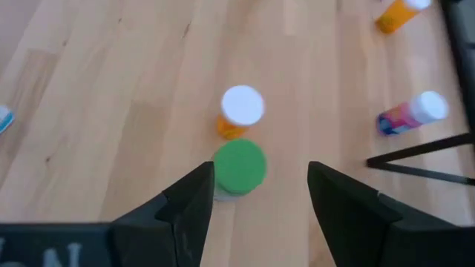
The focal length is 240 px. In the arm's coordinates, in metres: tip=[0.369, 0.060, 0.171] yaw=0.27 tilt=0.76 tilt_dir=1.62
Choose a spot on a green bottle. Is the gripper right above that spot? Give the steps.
Green bottle: pixel (239, 168)
Where the gripper would land: (227, 195)
Offset right in the image: about 0.008 m
Offset up in the image: about 0.021 m
Image right, in the arm's axes = (cos(yaw), sin(yaw)) = (cos(0.27), sin(0.27)) = (0.964, 0.267)
Image up, in the arm's axes = (-sin(yaw), cos(yaw)) = (-0.267, 0.964)
Move = offset right * image right + offset up * image up = 0.008 * (0.964, 0.267) + 0.021 * (-0.267, 0.964) = (0.002, 0.022) m
Goal = tip + move = (0.369, 0.060) + (0.002, 0.022) = (0.371, 0.082) m
Length of the move = sqrt(0.002^2 + 0.022^2) = 0.022 m
Lined up (within 0.02 m)? 0.022 >= 0.02, so no
